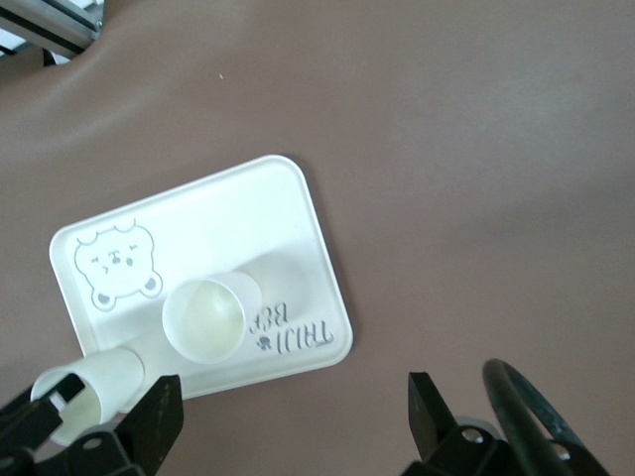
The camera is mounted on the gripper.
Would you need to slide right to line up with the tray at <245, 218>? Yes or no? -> no
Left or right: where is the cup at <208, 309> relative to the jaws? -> left
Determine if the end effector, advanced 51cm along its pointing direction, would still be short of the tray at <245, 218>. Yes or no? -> no
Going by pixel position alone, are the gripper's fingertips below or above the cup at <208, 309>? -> below
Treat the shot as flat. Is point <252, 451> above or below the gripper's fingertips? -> below
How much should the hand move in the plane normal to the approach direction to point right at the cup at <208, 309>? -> left: 9.9cm, then down: 3.7cm
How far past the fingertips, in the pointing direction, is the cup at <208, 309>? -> approx. 22.1cm
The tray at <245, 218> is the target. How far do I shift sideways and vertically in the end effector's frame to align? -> left: 6.5cm, then up: 5.4cm
